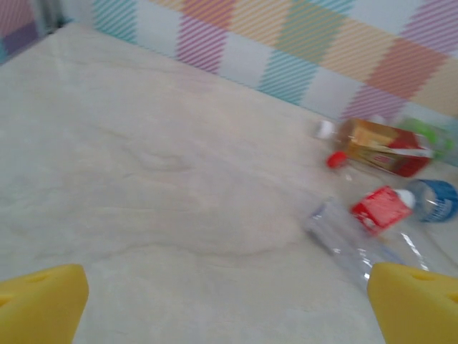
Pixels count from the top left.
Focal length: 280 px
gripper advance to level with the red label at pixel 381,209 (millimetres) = 233
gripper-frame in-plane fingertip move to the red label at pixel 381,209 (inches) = right: 7.9; down: 5.0
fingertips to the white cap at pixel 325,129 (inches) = 16.0
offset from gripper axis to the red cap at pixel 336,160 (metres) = right: 0.166; down: 0.094
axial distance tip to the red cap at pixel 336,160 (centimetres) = 31.3
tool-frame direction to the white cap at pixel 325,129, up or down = down
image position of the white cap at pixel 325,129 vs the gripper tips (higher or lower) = higher
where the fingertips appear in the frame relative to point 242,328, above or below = above
